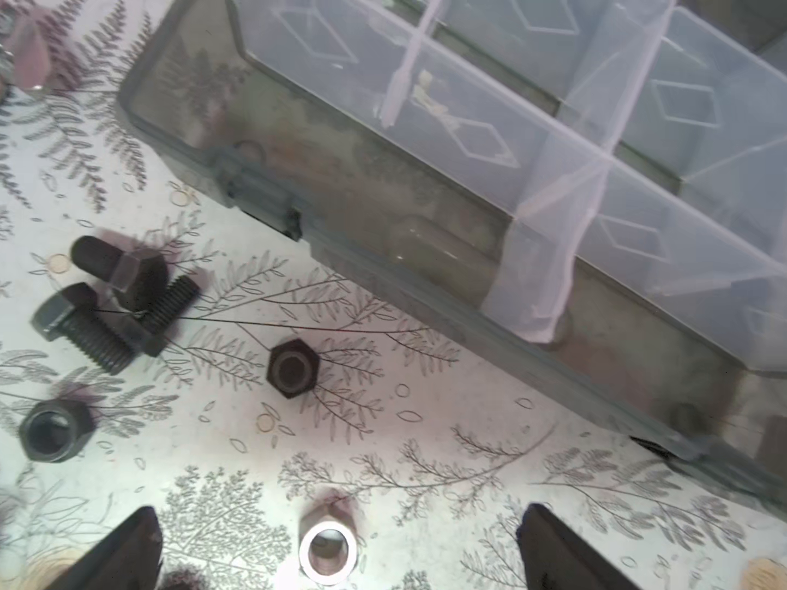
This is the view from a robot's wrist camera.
Q: Picture a shutter sliding up over the image from the bottom. Which gets covered first: the silver hex nut at (328,549) or the black nut at (293,368)?
A: the silver hex nut
Q: Would a line sliding down from the top of the photo reach the black nut at (293,368) before the silver hex nut at (328,549)?
A: yes
